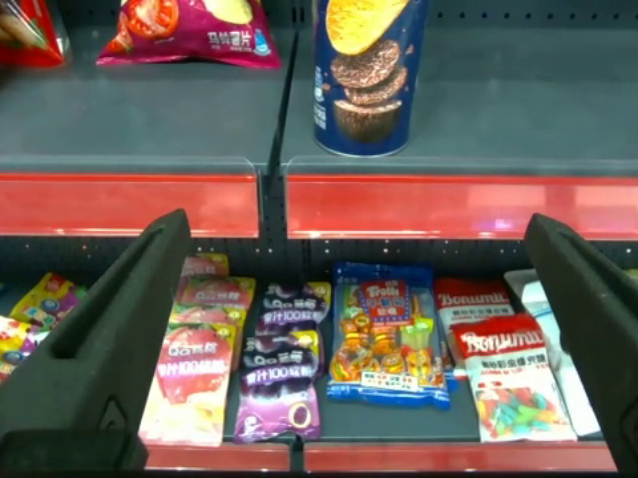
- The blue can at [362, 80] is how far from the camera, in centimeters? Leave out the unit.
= 24.1
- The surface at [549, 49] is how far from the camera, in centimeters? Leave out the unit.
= 43.6
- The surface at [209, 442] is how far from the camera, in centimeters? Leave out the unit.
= 54.0
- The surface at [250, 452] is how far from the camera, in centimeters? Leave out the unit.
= 54.2
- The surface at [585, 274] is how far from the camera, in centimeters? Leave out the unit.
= 9.8
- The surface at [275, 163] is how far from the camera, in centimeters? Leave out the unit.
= 28.6
